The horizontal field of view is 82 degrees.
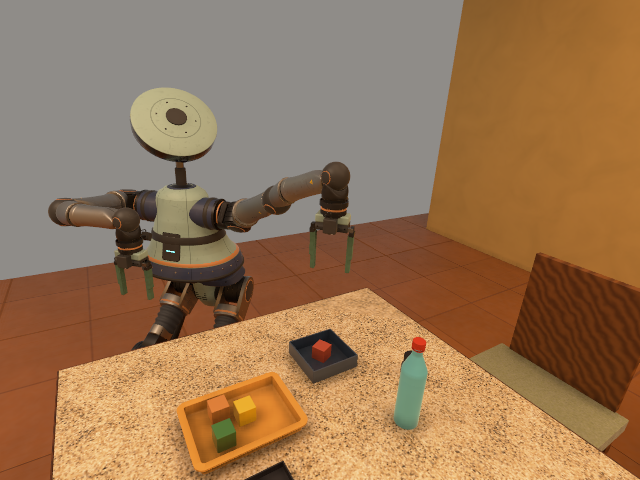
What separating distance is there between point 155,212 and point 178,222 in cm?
10.7

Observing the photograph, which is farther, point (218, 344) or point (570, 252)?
point (570, 252)

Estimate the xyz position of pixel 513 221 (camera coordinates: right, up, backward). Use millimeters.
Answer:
(1841, 176, -3513)

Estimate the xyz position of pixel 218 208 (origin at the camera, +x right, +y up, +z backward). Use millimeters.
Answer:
(-358, 111, -1304)

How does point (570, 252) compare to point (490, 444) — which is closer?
point (490, 444)

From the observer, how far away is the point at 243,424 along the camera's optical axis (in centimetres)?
81.0

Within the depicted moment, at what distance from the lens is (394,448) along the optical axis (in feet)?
2.568

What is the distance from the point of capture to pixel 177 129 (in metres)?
1.248

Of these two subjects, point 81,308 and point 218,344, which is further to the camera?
point 81,308

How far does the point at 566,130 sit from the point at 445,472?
3.180 meters

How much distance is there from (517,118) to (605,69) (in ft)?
2.321

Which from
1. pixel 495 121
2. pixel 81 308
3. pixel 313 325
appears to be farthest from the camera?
pixel 495 121

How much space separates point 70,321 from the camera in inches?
93.46

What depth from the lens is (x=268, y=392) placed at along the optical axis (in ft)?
2.978

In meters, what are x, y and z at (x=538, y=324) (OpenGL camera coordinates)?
(0.873, -0.338, -1.475)

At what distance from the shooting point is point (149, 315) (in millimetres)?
2481

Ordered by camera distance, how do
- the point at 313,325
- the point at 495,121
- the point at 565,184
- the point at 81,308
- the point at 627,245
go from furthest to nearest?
the point at 495,121
the point at 565,184
the point at 627,245
the point at 81,308
the point at 313,325

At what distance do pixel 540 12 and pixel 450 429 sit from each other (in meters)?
3.540

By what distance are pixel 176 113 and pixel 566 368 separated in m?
1.708

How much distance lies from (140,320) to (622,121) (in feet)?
12.028

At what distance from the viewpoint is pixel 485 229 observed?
3782mm

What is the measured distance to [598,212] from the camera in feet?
9.528

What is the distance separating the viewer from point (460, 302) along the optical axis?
285.5 cm
